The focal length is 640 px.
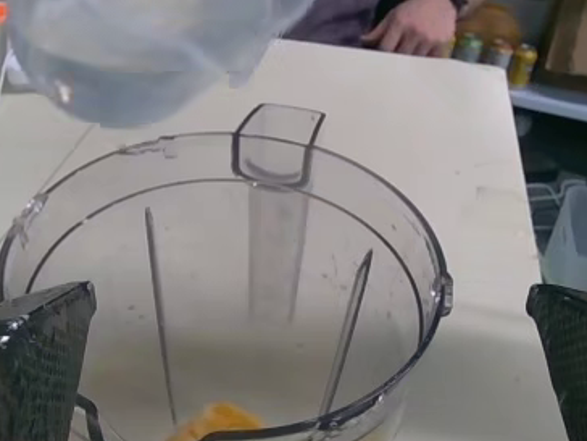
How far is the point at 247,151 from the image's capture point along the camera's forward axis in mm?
241

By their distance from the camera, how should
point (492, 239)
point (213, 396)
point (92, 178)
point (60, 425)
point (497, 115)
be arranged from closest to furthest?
point (60, 425), point (92, 178), point (213, 396), point (492, 239), point (497, 115)

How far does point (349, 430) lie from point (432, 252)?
0.063 meters

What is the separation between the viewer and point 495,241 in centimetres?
48.5

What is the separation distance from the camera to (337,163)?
0.232 metres

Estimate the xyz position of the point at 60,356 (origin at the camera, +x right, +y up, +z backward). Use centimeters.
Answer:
(-3.1, -1.8, -8.1)

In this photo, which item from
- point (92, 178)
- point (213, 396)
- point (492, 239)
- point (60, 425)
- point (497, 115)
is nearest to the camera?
point (60, 425)

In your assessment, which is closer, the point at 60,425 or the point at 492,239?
the point at 60,425

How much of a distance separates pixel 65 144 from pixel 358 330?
0.386 meters

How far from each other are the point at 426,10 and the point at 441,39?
4.7cm

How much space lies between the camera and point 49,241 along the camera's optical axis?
0.202 metres

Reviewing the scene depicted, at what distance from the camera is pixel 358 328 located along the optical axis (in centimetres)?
23.9

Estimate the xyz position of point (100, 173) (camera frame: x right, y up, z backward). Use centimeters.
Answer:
(-6.7, 1.6, -21.8)

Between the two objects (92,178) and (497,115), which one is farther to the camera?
(497,115)

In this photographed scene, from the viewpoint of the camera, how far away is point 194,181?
0.244 meters

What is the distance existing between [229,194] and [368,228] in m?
0.057

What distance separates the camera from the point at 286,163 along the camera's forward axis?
0.240m

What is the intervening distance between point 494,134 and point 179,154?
0.451 m

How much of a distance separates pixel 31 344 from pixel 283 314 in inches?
8.09

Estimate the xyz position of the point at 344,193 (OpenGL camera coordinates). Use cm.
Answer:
(1.8, 1.0, -23.4)

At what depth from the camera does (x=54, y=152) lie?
1.735ft

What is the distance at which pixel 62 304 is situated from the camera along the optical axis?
0.085m
